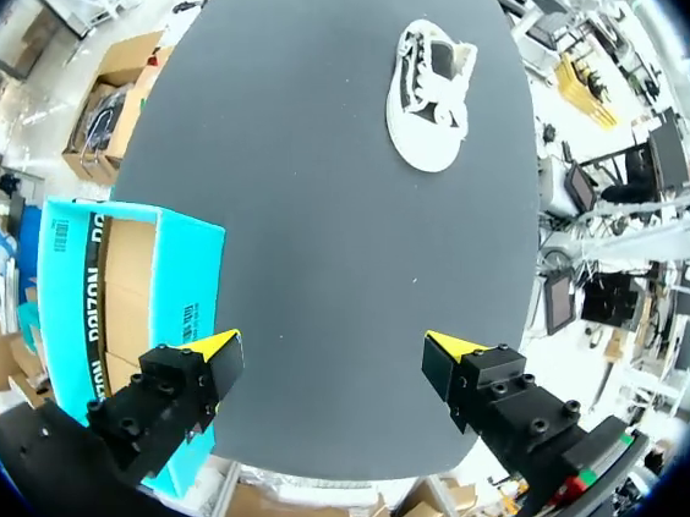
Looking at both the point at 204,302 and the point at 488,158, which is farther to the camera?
the point at 488,158

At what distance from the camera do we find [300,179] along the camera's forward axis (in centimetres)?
30.4

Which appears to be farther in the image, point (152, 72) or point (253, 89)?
point (152, 72)

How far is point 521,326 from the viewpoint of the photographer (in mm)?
346

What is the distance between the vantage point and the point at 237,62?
28.8 centimetres

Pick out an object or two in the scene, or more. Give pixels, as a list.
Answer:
- teal cardboard shoebox (100, 312)

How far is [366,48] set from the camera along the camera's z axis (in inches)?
12.06

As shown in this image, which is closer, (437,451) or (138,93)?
(437,451)

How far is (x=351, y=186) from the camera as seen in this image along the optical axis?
310 mm

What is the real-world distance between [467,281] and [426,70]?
0.920 ft

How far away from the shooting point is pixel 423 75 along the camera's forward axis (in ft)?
0.786

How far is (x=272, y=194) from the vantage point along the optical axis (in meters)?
0.301

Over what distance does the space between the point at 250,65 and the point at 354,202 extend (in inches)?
10.65

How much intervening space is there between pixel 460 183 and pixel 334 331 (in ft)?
0.859

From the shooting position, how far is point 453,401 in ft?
0.278

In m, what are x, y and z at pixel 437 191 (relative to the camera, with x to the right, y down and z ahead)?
(0.124, -0.089, 0.322)

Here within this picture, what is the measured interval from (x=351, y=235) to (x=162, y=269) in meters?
0.214

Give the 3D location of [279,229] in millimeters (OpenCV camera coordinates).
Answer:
(-79, -35, 303)
